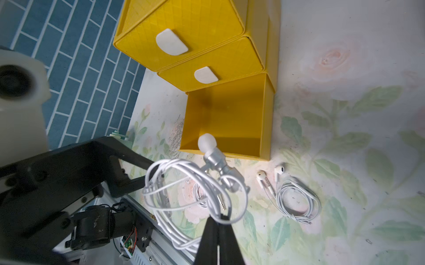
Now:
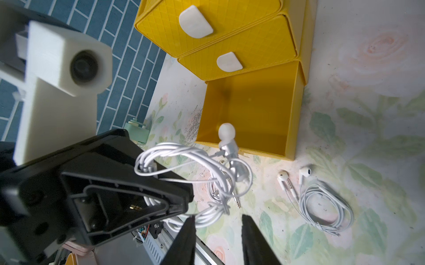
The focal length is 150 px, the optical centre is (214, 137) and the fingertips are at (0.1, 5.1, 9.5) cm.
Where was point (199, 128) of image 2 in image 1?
[183, 137]
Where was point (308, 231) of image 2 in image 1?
[285, 223]
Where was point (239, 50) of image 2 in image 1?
[213, 65]
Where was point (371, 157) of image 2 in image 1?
[330, 152]
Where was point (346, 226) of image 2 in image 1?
[315, 215]
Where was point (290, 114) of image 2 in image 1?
[262, 120]
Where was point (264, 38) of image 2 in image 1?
[234, 55]
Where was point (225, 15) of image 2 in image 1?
[197, 36]
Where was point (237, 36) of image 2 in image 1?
[210, 53]
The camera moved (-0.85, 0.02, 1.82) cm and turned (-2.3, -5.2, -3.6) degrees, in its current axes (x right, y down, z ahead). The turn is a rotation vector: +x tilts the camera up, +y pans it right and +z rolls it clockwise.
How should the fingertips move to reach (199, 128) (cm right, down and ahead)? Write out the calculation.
Match in image 1: (183, 137)
Lens distortion: small
Without the rotation = (183, 137) rotated by (2.3, 5.2, 3.6) degrees = (197, 130)
Parallax in x = 197 - 199 = -2 px, too small to triangulate
Depth by eye ≈ 32.4 cm
Right of the camera ≈ -3.1 cm
Down from the camera ≈ -1.7 cm
Offset = (right, down, depth) - fingertips = (-3.1, -1.7, 32.4) - (0.1, 5.1, 9.5) = (-3.2, -6.8, 22.9) cm
Is that point where the fingertips would close? no
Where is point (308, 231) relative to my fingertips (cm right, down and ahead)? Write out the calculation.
Match in image 1: (285, 223)
Lens distortion: small
Without the rotation = (285, 223) rotated by (2.3, 5.2, 3.6) degrees = (295, 224)
Parallax in x = 295 - 308 = -13 px
Pixels from centre = 295 - 214 = 81 px
Depth = (focal length * move right - pixels from centre * move ahead) / parallax = (150 * (-0.85) - 81 * 1.82) / (-13) = (-127.5 - 147.42) / (-13) = -274.92 / (-13) = 21.1 cm
Right of the camera ≈ 13.3 cm
Down from the camera ≈ 12.4 cm
Offset = (right, down, depth) - fingertips = (13.3, 12.4, 21.1) - (0.1, 5.1, 9.5) = (13.2, 7.3, 11.6) cm
Is that point where the fingertips would close? no
